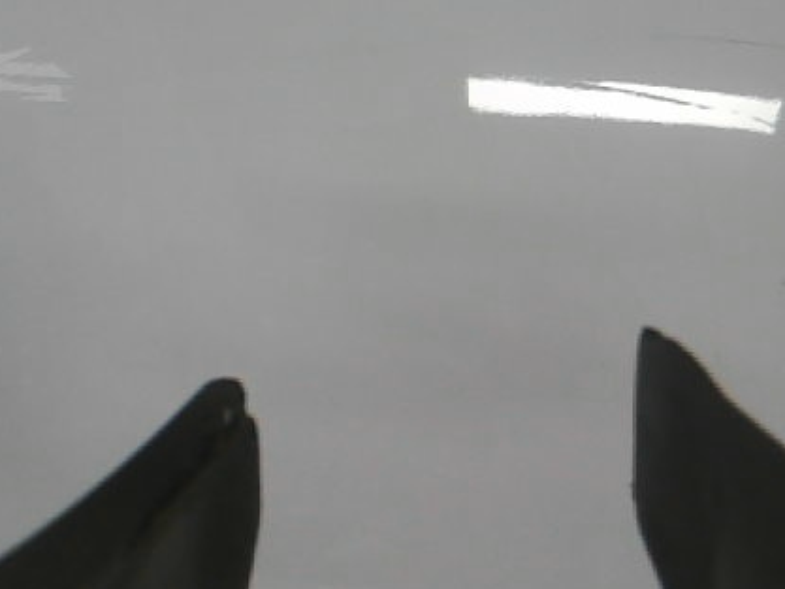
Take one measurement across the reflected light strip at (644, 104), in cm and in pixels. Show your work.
Actual size ≈ 13.0 cm
Edges: (467, 91), (780, 114)
Apparent size = √((780 - 467)² + (114 - 91)²) = 314 px
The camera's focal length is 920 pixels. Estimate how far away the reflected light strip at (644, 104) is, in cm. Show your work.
Distance = focal length · actual size / apparent size = 920 · 13.0 / 314 = 38.1 cm
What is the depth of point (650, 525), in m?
0.109
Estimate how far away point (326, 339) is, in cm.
41.1
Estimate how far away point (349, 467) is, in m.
0.411
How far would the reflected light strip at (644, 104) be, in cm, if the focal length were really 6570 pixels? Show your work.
Distance = focal length · actual size / apparent size = 6570 · 13.0 / 314 = 272.0 cm
